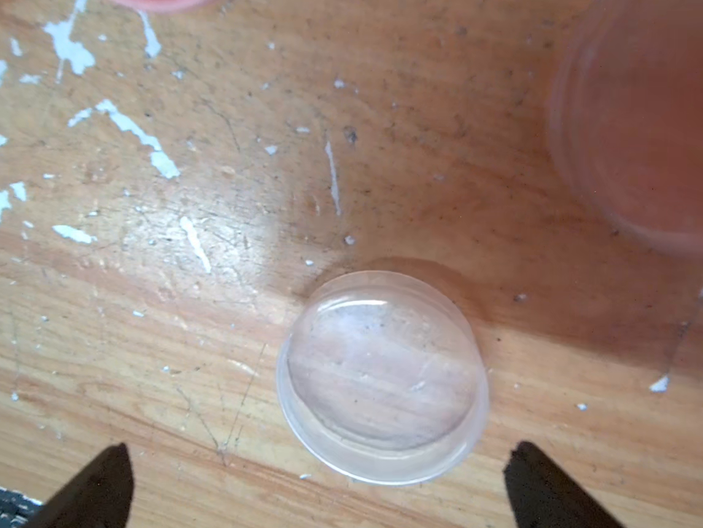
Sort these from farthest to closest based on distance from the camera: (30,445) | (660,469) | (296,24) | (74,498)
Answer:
(30,445)
(660,469)
(296,24)
(74,498)

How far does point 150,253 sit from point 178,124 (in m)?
0.044

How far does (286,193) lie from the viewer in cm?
12.4

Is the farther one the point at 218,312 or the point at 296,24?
the point at 218,312

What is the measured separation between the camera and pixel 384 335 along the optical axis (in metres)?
0.137

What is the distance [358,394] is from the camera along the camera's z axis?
0.147 meters

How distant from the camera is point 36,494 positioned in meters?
0.193

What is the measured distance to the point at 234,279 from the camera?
0.137 m

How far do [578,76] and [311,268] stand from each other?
87 millimetres

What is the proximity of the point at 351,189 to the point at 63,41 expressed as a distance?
9.7cm

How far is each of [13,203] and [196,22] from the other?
0.305 ft

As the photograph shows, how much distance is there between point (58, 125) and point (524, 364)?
0.165 meters

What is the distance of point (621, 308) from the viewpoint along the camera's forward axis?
124 millimetres

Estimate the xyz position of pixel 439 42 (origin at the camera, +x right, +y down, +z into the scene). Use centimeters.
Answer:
(2.2, -5.3, 10.4)

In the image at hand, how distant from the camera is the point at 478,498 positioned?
0.156 m

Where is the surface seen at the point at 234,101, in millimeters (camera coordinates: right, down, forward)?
(-35, -44, 115)

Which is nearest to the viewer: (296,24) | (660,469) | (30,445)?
(296,24)

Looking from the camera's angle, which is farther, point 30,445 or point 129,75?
point 30,445

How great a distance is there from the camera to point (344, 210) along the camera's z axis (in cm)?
12.3

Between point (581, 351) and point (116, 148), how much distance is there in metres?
0.155

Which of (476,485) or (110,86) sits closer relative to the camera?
(110,86)

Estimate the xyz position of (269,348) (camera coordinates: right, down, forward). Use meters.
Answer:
(-0.030, 0.027, 0.145)

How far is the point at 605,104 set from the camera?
0.105m
